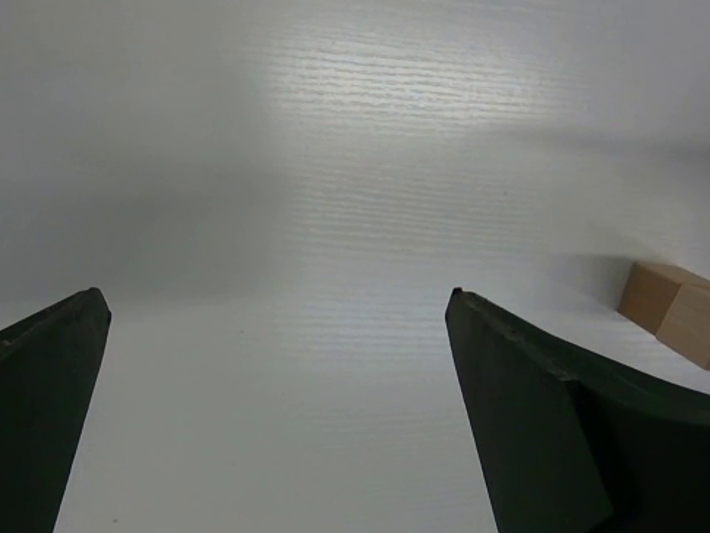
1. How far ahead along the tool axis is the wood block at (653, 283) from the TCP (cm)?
8 centimeters.
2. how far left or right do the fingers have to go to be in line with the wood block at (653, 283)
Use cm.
Right: 18 centimeters.
